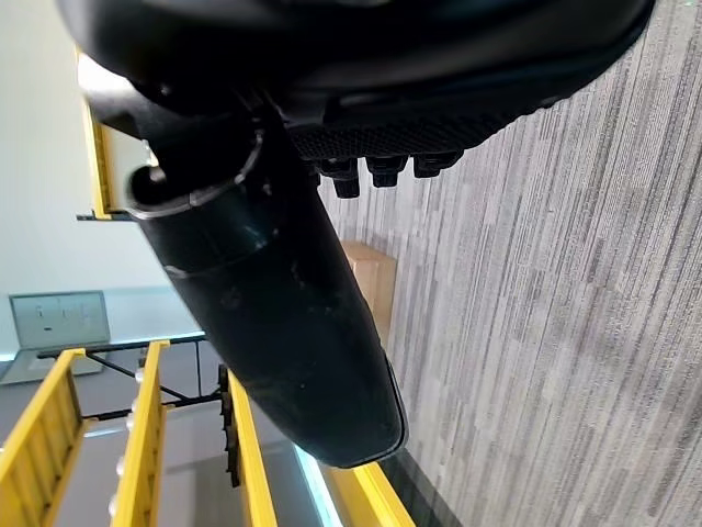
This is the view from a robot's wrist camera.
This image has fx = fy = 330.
The camera is separated from the spot at pixel (542, 291) by seventy-five centimetres.
In this image, the depth of the spot at pixel (434, 310) is roughly one hundred nine centimetres.
The z-distance from the camera to the spot at pixel (333, 250) is six centimetres.
The direct distance between the spot at pixel (434, 310) and the spot at pixel (518, 307) works out to thirty-one centimetres.
The extra depth of the spot at pixel (638, 485) over the spot at pixel (303, 342) is fifty-three centimetres.
The spot at pixel (518, 307) lies at roughly eighty-one centimetres from the camera.
The distance from the camera to the spot at pixel (582, 371) comes out to sixty-eight centimetres.
